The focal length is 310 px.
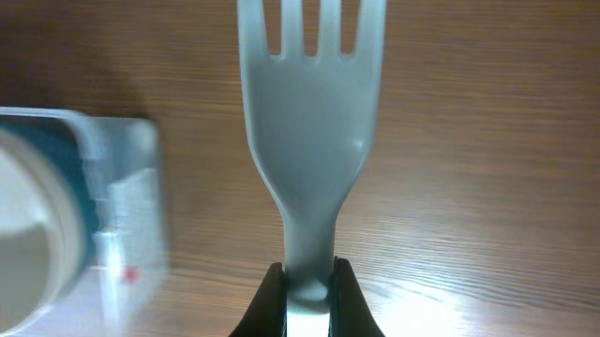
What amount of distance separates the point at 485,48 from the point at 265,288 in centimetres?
27.2

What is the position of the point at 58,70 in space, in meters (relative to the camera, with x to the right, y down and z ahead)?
(-0.222, -0.090, 0.279)

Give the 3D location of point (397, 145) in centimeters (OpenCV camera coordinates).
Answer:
(9.0, -1.9, 27.1)

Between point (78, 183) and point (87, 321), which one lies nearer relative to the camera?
point (78, 183)

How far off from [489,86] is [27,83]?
1.373 ft

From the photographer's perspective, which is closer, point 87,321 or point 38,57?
point 38,57

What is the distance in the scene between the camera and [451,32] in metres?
0.249

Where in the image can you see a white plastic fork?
[309,122]

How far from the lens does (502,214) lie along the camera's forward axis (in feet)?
0.910

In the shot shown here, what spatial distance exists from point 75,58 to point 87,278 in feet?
0.732

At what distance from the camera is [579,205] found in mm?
270

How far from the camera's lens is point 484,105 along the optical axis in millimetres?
259

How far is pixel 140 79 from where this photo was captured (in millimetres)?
276

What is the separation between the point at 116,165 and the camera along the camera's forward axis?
219 millimetres

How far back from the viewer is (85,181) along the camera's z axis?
0.247m

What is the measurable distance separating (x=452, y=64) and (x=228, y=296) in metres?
0.307

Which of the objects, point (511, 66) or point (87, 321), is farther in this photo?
point (87, 321)

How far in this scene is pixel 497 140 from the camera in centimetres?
26.4
